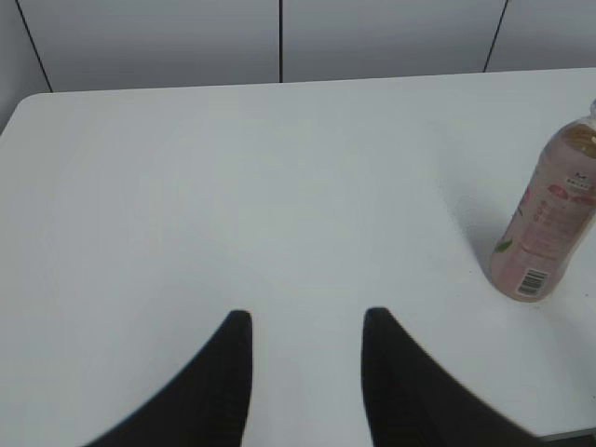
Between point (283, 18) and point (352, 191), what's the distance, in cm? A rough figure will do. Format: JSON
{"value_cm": 30}

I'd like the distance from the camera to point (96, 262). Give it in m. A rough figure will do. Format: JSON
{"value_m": 0.43}

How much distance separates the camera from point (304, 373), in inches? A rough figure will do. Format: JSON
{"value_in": 14}

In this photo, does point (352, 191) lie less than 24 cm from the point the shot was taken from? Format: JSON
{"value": false}

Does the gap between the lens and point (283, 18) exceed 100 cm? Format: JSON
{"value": false}

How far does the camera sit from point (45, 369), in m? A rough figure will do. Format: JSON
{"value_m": 0.35}

